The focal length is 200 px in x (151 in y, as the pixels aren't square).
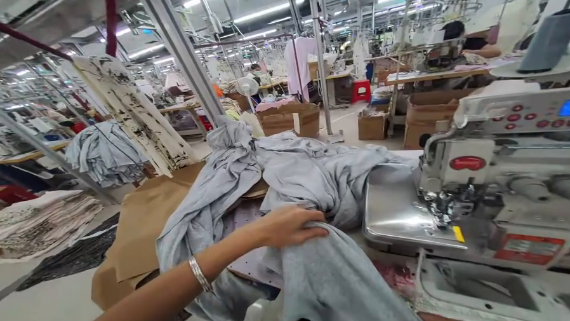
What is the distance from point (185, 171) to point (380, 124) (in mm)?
1989

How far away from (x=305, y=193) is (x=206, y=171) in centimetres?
33.3

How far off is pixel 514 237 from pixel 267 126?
6.838 feet

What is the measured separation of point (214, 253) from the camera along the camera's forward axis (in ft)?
0.88

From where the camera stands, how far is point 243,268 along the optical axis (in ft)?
1.20

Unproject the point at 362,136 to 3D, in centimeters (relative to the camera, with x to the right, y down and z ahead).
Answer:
(85.9, -35.4, 222.4)

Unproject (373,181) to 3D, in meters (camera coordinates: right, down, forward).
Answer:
(0.172, 0.053, 0.388)

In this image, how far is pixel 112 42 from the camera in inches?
18.31

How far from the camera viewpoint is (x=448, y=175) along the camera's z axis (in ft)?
0.82

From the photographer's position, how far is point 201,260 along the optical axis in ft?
0.87

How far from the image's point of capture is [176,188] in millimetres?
644

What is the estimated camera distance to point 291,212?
0.30m

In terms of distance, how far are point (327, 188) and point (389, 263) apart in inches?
7.60

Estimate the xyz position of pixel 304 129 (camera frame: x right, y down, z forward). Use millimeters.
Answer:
(214, -441, 2160)

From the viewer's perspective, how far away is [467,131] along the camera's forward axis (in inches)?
8.73

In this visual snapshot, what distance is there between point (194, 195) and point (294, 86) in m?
3.15

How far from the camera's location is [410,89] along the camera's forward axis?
1.87m

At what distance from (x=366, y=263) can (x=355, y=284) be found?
0.04 m
